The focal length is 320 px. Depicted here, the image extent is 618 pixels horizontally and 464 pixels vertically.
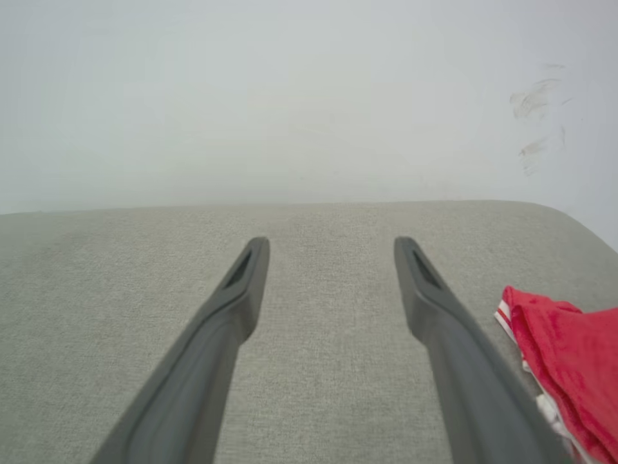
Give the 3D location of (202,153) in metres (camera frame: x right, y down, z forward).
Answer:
(-0.218, -0.163, 0.653)

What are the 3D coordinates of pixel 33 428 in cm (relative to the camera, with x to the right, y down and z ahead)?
(-19.4, 13.8, 22.1)

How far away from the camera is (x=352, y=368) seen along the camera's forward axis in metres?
0.24

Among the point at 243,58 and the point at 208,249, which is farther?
the point at 243,58

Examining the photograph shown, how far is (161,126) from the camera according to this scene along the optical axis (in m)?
0.63

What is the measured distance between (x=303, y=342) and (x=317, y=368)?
2.7 cm

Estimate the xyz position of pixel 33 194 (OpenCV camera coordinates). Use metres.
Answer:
(-0.656, -0.088, 0.763)

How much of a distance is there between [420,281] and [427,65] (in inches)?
21.87

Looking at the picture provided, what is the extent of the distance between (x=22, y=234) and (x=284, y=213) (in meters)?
0.39

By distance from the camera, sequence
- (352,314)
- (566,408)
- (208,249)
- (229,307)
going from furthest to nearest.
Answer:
(208,249) → (352,314) → (566,408) → (229,307)

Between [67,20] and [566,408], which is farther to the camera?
[67,20]

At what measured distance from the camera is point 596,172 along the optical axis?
0.58m

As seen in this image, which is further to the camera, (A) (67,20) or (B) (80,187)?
(B) (80,187)

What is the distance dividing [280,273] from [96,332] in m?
0.17

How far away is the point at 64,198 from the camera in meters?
0.76

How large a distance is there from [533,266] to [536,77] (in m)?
0.39

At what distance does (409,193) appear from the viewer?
2.127 ft

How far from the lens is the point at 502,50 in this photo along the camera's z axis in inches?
19.41

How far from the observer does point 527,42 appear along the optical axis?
1.584 feet

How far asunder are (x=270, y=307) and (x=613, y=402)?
255 millimetres

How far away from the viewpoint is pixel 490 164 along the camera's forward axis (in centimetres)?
59.5

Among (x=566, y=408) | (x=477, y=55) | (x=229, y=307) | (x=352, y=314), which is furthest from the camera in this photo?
(x=477, y=55)

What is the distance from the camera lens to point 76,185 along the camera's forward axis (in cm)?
73.4
